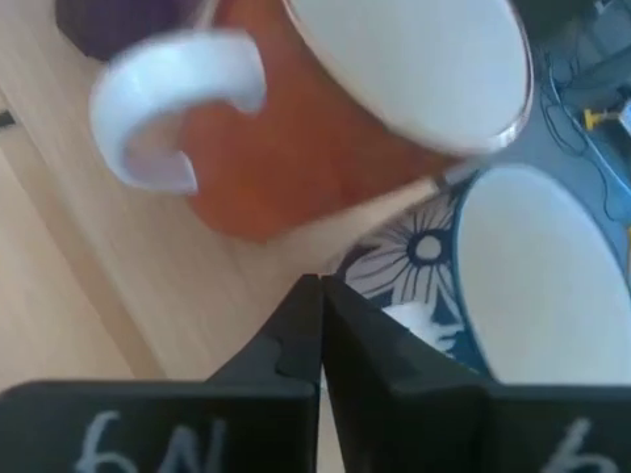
### The spot at pixel (200, 347) or the spot at pixel (604, 63), farther from camera?
(1) the spot at pixel (604, 63) (2) the spot at pixel (200, 347)
1

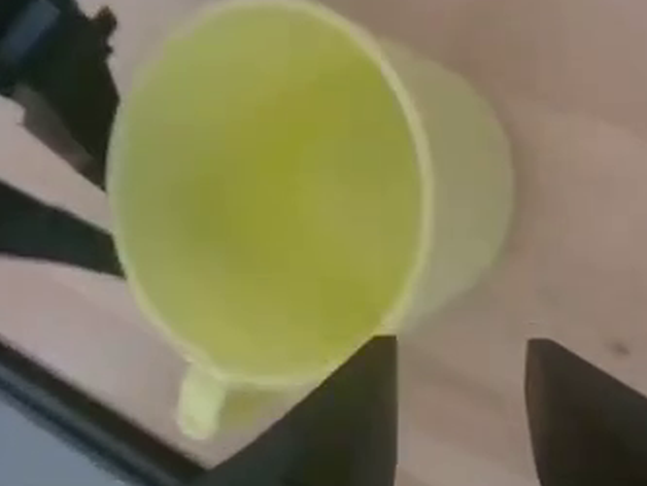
### The spot at pixel (88, 160) or the spot at pixel (442, 450), farther from camera?
(1) the spot at pixel (88, 160) (2) the spot at pixel (442, 450)
2

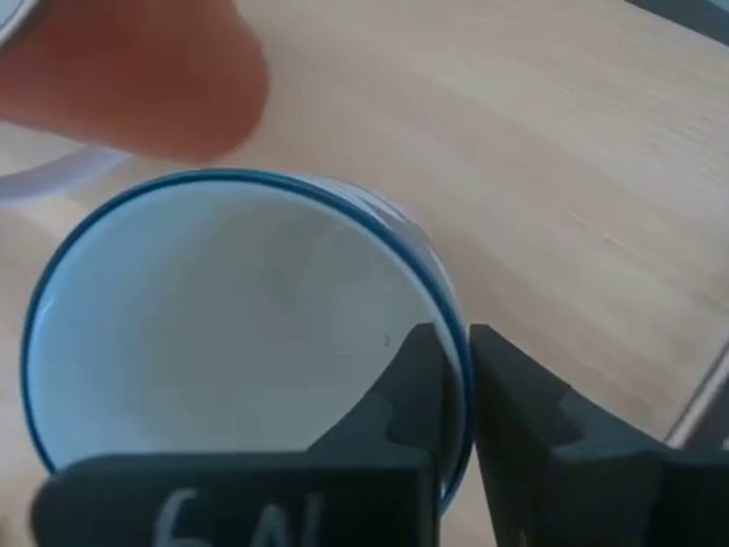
### The spot at pixel (722, 221) or the spot at pixel (304, 357), farther from camera?
(1) the spot at pixel (722, 221) (2) the spot at pixel (304, 357)
1

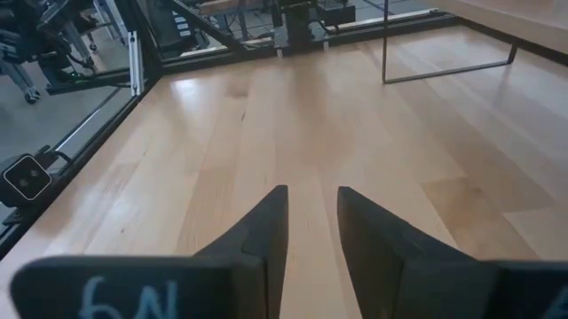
### The spot at pixel (453, 255) or the spot at pixel (517, 208), farther from camera?
(1) the spot at pixel (453, 255) (2) the spot at pixel (517, 208)
2

